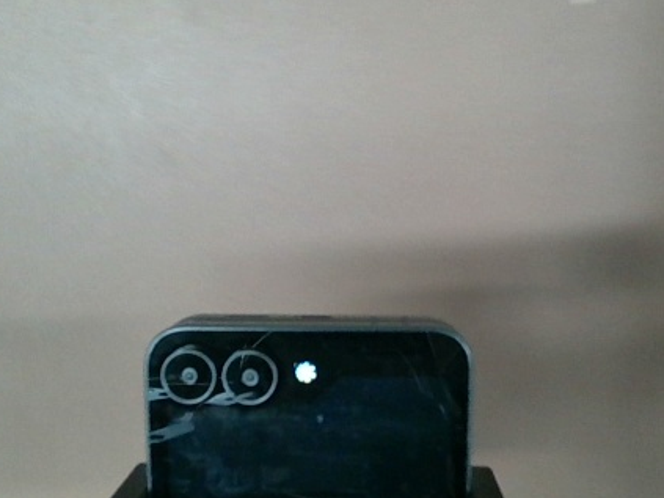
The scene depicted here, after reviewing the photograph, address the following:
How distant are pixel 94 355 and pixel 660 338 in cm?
30.5

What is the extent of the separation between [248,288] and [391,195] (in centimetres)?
8.8

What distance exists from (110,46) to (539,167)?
0.725ft

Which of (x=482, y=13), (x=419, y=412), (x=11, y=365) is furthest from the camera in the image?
(x=11, y=365)

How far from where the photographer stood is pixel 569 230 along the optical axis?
12.33 inches

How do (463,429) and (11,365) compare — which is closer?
(463,429)

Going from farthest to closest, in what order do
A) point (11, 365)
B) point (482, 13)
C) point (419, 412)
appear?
point (11, 365), point (482, 13), point (419, 412)

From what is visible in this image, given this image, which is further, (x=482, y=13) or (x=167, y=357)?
(x=482, y=13)

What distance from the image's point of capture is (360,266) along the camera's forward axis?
1.042 ft

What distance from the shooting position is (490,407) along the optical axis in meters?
0.328

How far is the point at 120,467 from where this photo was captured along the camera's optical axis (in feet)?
1.098

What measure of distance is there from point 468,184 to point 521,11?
88mm

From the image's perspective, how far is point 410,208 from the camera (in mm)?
313

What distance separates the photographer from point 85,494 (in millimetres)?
337

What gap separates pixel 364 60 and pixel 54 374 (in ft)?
0.758

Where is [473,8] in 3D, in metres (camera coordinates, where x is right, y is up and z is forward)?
(0.069, 0.118, 0.298)

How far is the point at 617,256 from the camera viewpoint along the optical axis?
0.315 m

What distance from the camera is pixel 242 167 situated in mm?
310

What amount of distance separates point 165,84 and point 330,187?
0.095 m

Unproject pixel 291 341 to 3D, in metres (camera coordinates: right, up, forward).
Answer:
(-0.009, -0.020, 0.132)

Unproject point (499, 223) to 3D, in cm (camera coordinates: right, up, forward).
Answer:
(8.8, 1.3, 31.3)

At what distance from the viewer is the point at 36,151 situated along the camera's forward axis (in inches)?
12.19
